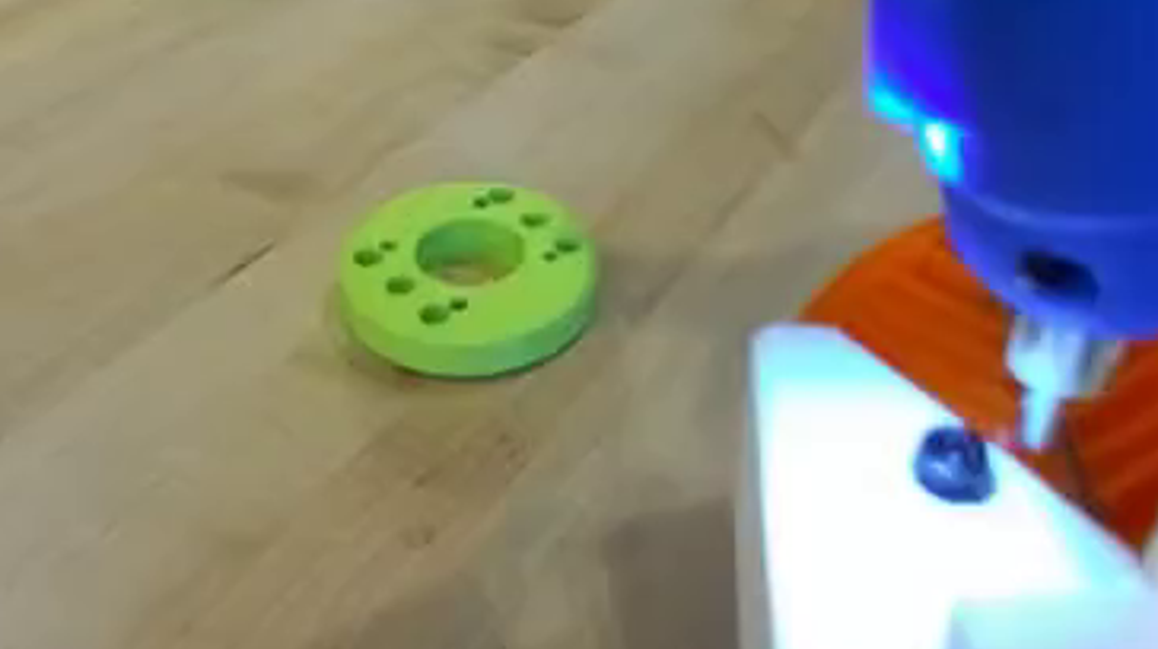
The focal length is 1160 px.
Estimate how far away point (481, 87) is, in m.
0.533
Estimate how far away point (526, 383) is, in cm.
38.7
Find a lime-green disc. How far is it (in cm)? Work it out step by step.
Pixel: (472, 256)
Edge pixels: (341, 279), (596, 279)
Span in pixels = 596 - 341 = 255 px
True span ≈ 8.6 cm
Depth = focal length × true span / span in pixels = 1160 × 8.6 / 255 = 39.1 cm
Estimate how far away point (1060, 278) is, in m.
0.106
